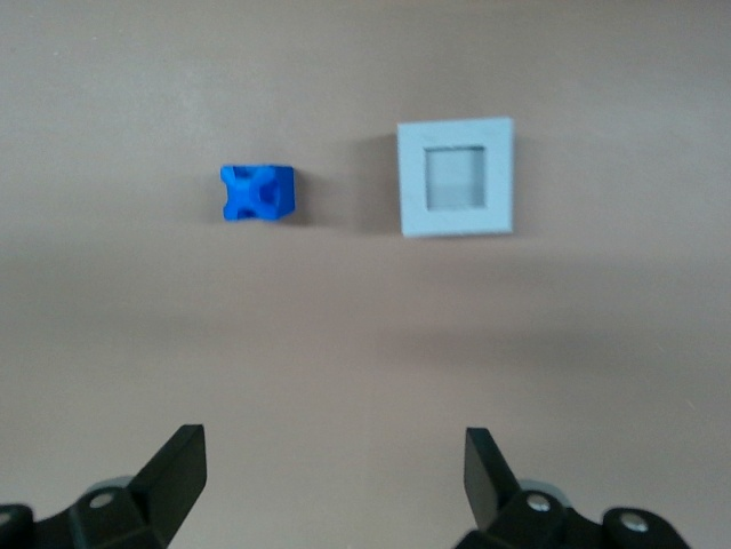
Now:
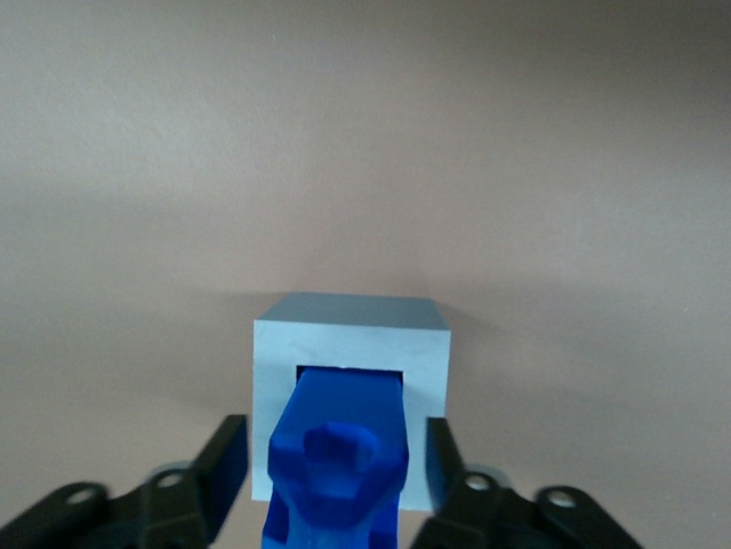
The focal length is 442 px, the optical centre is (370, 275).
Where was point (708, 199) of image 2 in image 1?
[666, 23]
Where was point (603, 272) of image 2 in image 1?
[599, 87]
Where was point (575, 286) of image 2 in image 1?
[580, 100]
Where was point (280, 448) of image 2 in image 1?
moved
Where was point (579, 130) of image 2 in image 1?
out of view
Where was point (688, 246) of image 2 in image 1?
[655, 59]
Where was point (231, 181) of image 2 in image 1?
[346, 64]
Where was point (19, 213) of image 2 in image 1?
[213, 108]
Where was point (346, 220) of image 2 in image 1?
[425, 78]
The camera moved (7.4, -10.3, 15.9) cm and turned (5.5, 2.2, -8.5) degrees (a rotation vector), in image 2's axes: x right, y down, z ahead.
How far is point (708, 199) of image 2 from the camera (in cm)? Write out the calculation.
Match in image 1: (666, 23)
Lens distortion: small
Corrected for the turn = (666, 23) rotated by (-5.5, -2.2, 8.5) degrees = (659, 123)
Shift in y = 123 - 199 = -76 px
Pixels from centre = 123 - 275 = -152 px
Depth = (focal length * move down - pixels from centre * move ahead) / shift = (442 * (-10.3) - (-152) * 15.9) / (-76) = (-4552.6 - (-2416.8)) / (-76) = -2135.8 / (-76) = 28.1 cm
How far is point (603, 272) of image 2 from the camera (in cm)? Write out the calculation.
Match in image 1: (599, 87)
Lens distortion: small
Corrected for the turn = (599, 87) rotated by (-5.5, -2.2, 8.5) degrees = (592, 171)
Shift in y = 171 - 272 = -101 px
Pixels from centre = 171 - 275 = -104 px
Depth = (focal length * move down - pixels from centre * move ahead) / shift = (442 * (-10.3) - (-104) * 15.9) / (-101) = (-4552.6 - (-1653.6)) / (-101) = -2899 / (-101) = 28.7 cm
